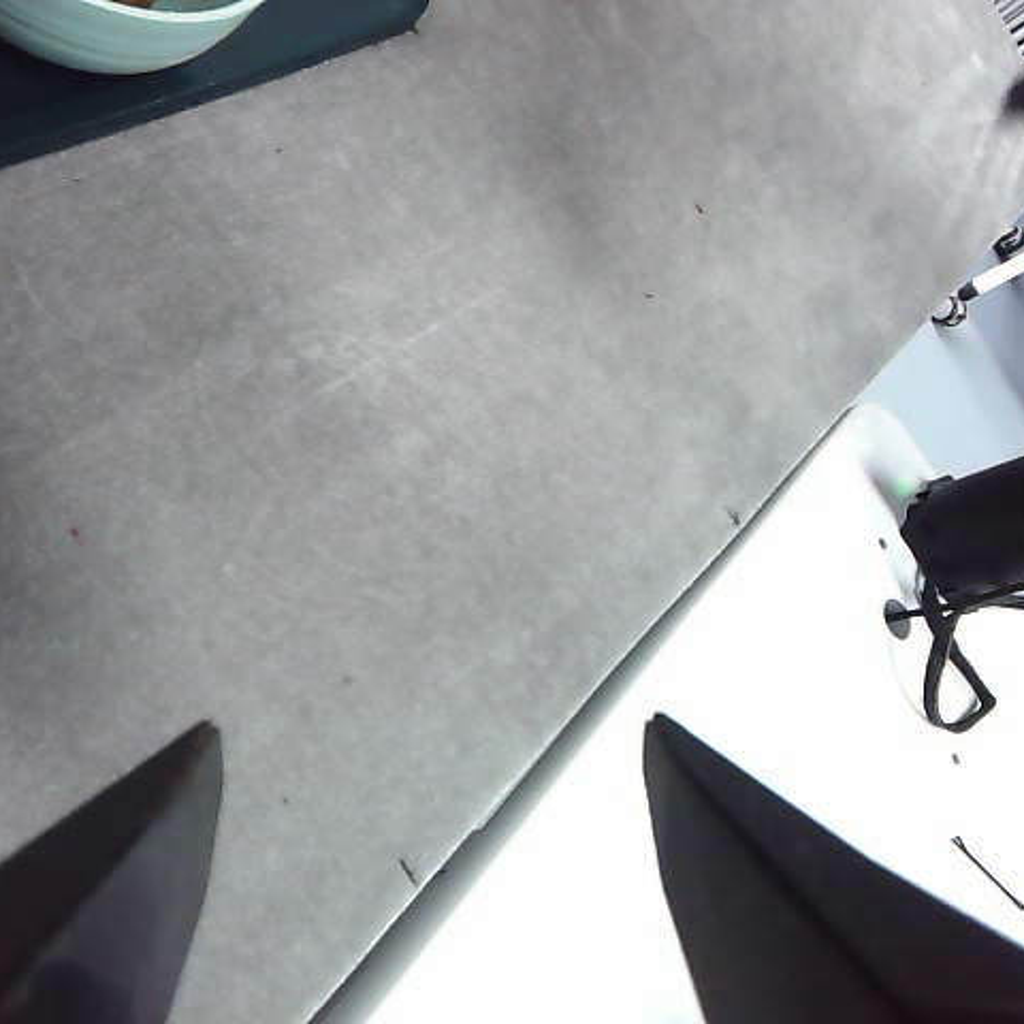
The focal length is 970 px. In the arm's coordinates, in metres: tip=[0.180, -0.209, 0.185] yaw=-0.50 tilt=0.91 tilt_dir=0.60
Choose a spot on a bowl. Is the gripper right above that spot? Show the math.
Bowl: pixel (105, 37)
Spot straight below the gripper: (129, 854)
Gap right in the image: about -0.045 m
Gap up in the image: about 0.210 m
Image right, in the arm's axes = (cos(yaw), sin(yaw)) = (cos(-0.50), sin(-0.50)) = (0.878, -0.479)
Image up, in the arm's axes = (-sin(yaw), cos(yaw)) = (0.479, 0.878)
Move = gap right * image right + gap up * image up = -0.045 * (0.878, -0.479) + 0.210 * (0.479, 0.878) = (0.061, 0.206) m
Target = tip + move = (0.180, -0.209) + (0.061, 0.206) = (0.241, -0.003) m
Distance to move = sqrt(0.061^2 + 0.206^2) = 0.215 m
Lined up (within 0.02 m)? 0.215 >= 0.02, so no
